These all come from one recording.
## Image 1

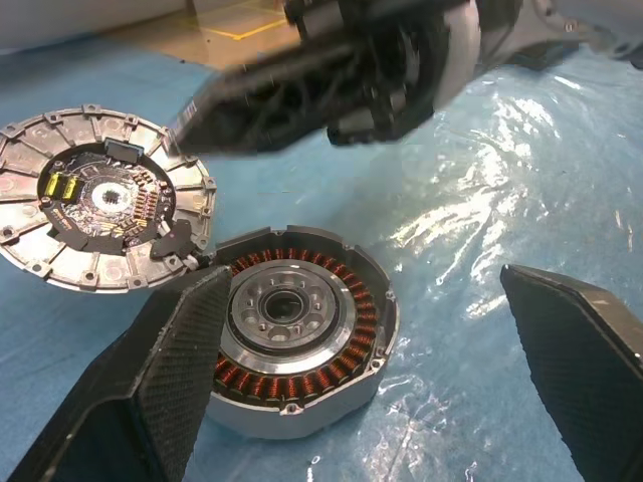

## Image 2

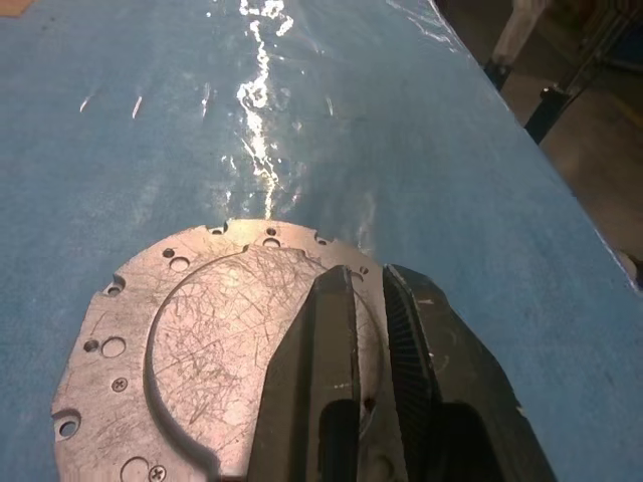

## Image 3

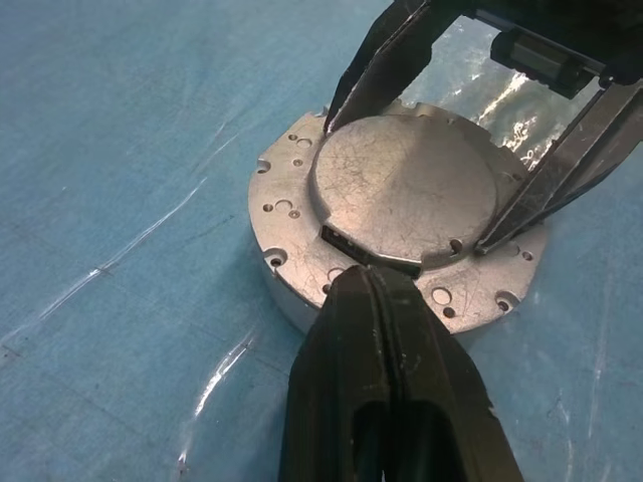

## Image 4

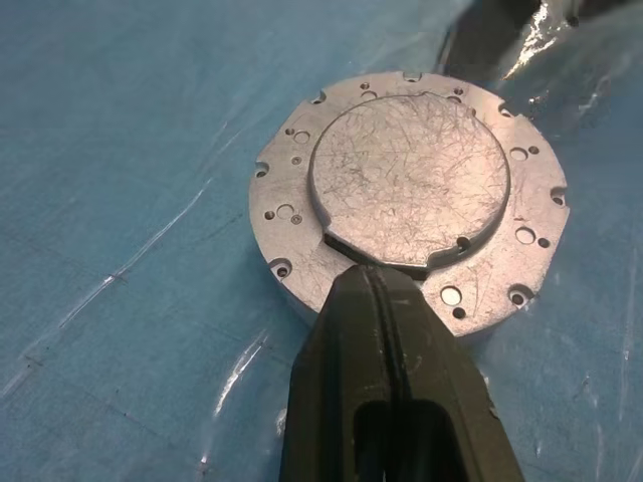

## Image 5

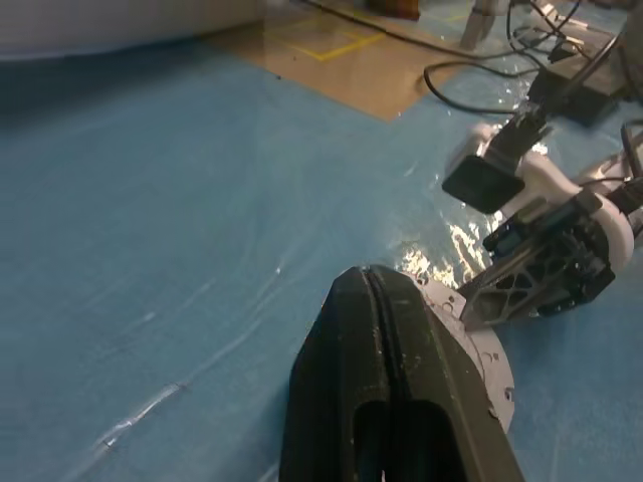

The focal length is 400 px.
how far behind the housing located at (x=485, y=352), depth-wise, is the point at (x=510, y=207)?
approx. 1.7 inches
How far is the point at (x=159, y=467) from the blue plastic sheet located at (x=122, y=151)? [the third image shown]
approx. 5.3 inches
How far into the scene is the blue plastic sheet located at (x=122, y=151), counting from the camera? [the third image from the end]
approx. 7.1 inches
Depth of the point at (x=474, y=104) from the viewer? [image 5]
approx. 21.1 inches
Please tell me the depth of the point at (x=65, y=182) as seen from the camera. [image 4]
approx. 6.9 inches
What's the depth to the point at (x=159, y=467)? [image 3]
approx. 4.6 inches
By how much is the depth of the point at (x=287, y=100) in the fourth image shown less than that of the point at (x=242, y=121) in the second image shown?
1.2 inches
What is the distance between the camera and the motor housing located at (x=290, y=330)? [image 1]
approx. 6.2 inches
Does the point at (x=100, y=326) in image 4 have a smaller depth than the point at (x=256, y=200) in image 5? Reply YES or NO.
YES
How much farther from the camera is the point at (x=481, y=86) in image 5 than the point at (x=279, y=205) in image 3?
18.8 inches
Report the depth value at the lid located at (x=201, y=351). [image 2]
approx. 3.8 inches
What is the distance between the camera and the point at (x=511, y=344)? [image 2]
approx. 6.7 inches
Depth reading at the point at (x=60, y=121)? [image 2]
approx. 7.6 inches
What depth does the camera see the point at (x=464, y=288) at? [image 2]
approx. 7.3 inches
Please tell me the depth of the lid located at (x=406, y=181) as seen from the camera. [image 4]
approx. 4.4 inches
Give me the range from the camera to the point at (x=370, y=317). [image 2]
approx. 4.6 inches
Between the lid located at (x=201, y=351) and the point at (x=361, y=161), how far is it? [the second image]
approx. 6.4 inches
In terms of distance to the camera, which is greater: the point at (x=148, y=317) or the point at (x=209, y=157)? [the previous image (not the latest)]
the point at (x=209, y=157)
